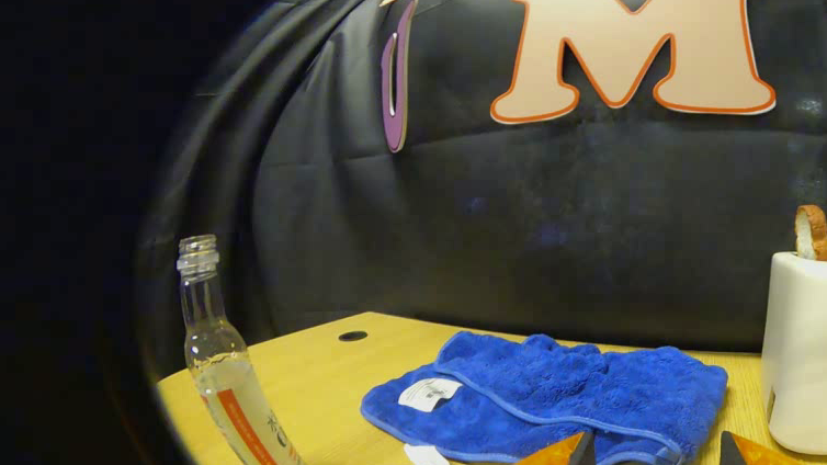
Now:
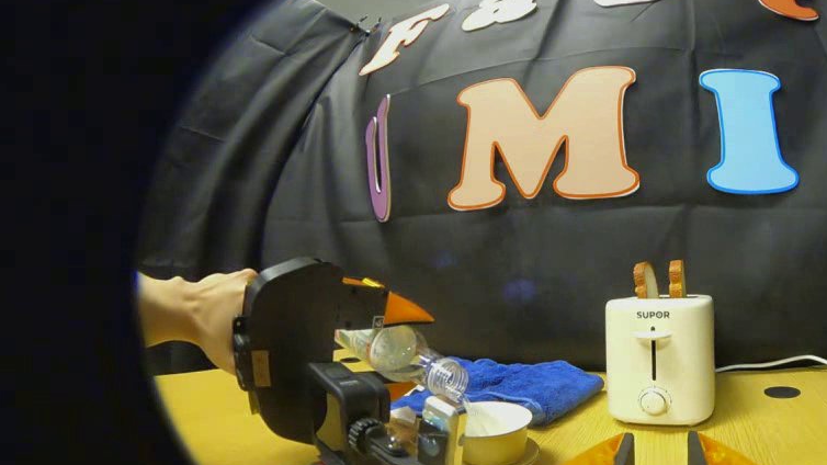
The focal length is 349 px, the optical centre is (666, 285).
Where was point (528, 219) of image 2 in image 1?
[611, 137]
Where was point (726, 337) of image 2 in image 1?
out of view
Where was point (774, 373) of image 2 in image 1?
out of view
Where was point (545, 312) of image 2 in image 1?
[631, 270]
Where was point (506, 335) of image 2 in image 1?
[568, 301]
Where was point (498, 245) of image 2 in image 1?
[563, 172]
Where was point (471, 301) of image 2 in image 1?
[518, 253]
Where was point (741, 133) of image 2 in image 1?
out of view
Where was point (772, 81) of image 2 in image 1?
out of view
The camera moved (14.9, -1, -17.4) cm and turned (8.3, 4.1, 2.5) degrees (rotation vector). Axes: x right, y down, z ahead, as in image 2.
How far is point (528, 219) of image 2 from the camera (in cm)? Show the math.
Same point in image 1: (611, 137)
Lens distortion: too large to triangulate
Estimated depth ≈ 59.7 cm
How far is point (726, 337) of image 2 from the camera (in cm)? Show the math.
Same point in image 1: out of view, so can't triangulate
Estimated depth ≈ 61.4 cm
